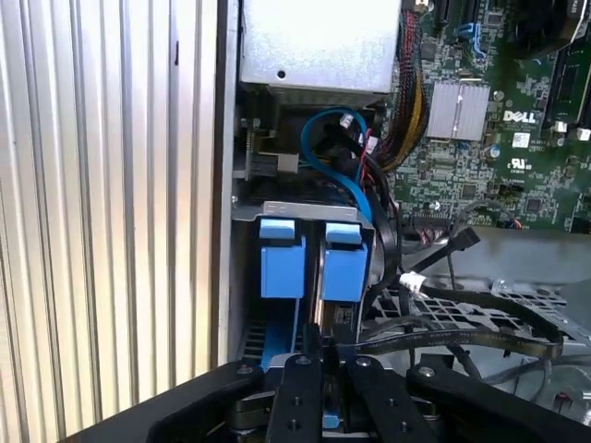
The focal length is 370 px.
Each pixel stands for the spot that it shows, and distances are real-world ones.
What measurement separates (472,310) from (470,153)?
126mm

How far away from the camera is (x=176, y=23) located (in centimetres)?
29.3

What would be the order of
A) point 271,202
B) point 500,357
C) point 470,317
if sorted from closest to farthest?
point 271,202 < point 500,357 < point 470,317

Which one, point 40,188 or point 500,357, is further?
point 40,188

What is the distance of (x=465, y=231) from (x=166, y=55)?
0.281 m

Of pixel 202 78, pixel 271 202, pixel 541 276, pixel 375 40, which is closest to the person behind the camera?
pixel 375 40

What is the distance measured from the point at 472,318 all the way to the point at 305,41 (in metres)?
0.233

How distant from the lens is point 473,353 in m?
0.253

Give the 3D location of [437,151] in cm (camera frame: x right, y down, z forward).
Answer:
(11.5, -6.0, 29.6)

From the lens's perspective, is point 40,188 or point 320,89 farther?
point 40,188

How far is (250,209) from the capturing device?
17.9cm

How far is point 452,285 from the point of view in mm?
325

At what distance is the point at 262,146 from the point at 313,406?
0.141 meters

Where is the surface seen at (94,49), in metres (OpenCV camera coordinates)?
(-0.165, -0.144, 0.295)

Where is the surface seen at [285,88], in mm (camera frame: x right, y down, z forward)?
(-4, -57, 151)

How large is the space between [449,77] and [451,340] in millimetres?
206

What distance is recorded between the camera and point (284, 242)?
17.5cm

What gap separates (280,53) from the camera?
0.478 feet

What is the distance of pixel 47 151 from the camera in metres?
0.314

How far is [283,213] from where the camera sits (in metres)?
0.170

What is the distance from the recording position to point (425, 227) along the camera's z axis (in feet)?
1.006

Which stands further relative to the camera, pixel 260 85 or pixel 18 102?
pixel 18 102

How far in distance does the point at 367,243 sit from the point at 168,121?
21.8 cm
